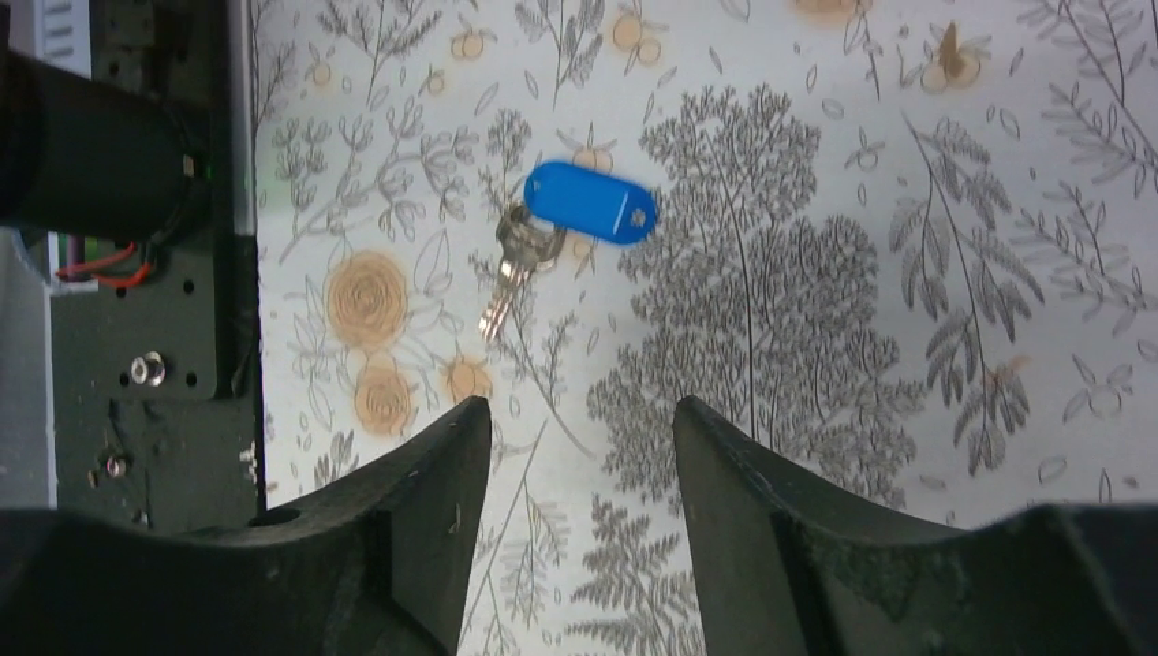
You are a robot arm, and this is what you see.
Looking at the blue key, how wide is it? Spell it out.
twenty-one millimetres

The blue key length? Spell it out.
forty-eight millimetres

